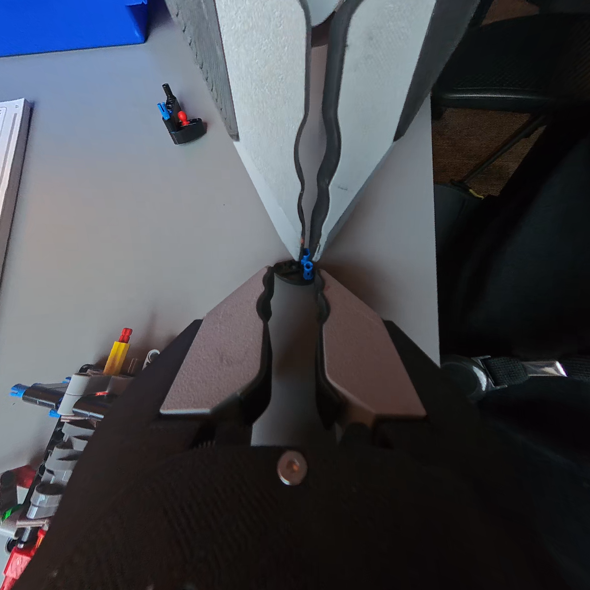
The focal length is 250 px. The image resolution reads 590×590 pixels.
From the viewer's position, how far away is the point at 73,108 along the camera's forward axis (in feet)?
0.644

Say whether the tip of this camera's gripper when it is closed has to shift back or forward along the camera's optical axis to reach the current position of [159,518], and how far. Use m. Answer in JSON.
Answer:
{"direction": "back", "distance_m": 0.109}

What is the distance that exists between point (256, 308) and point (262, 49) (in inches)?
3.28

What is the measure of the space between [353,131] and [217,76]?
48mm

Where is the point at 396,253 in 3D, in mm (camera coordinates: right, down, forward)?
(64, -26, 156)

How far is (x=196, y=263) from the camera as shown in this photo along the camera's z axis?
16.1cm

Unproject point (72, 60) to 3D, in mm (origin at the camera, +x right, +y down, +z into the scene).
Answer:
(-188, -199, 209)

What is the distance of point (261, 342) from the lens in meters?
0.084

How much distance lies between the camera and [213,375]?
0.240 feet

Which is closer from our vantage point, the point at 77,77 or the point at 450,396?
the point at 450,396

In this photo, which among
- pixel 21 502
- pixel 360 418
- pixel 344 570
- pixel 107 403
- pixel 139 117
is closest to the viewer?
pixel 344 570

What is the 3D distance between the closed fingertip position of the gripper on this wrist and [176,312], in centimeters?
7.8

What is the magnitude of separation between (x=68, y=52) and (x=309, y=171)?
9.44 inches

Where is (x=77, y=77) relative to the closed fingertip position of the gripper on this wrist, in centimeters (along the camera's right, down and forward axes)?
(-17.9, -16.5, 5.2)

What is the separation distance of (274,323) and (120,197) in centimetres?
14.2

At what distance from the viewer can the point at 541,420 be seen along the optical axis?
12.7cm

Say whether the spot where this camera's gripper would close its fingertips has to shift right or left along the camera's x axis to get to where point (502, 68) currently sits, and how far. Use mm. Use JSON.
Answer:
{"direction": "right", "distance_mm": 174}

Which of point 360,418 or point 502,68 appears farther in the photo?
point 502,68

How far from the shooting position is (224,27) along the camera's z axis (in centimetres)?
7.0

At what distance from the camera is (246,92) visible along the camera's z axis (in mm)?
80

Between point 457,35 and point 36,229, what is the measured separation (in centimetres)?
25.0

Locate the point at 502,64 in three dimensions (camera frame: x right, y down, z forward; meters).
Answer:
(0.174, -0.193, 0.207)

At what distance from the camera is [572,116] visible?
210mm

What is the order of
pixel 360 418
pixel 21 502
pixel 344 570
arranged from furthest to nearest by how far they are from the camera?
pixel 21 502, pixel 360 418, pixel 344 570

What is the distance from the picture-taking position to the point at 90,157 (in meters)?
0.184

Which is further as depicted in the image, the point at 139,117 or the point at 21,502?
the point at 139,117

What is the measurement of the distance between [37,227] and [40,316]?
0.214 ft
